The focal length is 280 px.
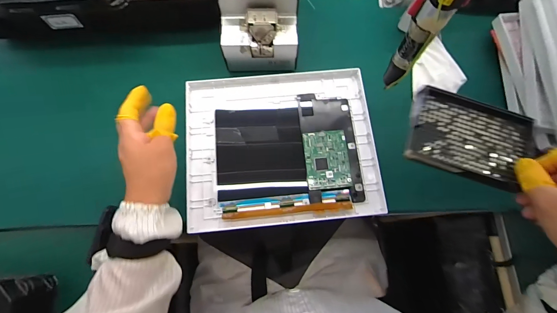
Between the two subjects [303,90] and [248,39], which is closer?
[248,39]

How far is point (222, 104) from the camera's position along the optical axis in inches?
19.33

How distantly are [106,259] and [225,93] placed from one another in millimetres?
302

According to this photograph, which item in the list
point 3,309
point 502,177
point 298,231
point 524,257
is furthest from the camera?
point 298,231

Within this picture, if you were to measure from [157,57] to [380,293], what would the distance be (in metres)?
0.714

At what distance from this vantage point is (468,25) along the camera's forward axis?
55.0cm

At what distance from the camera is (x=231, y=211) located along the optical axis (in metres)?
0.437

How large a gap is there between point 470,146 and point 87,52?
727 mm

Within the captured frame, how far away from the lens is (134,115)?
0.350 m

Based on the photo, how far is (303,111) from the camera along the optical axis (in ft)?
1.580

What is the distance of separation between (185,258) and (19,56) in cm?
64.8

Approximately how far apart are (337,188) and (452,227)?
1.693 ft

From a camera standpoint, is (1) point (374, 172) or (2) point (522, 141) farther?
(1) point (374, 172)

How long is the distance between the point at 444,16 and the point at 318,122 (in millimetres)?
236

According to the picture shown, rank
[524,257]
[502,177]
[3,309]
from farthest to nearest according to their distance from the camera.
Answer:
[524,257] > [3,309] > [502,177]

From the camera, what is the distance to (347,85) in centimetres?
50.0

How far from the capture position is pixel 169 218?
346mm

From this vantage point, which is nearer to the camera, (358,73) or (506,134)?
(506,134)

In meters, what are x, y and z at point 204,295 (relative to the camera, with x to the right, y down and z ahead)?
(-0.157, 0.293, 0.595)

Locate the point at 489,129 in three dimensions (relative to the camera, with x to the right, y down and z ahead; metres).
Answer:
(0.245, -0.031, 0.321)

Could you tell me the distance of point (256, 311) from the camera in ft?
1.391

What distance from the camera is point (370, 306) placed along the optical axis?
0.398m

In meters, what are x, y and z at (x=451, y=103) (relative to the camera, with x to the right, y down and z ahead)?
(0.207, -0.063, 0.331)
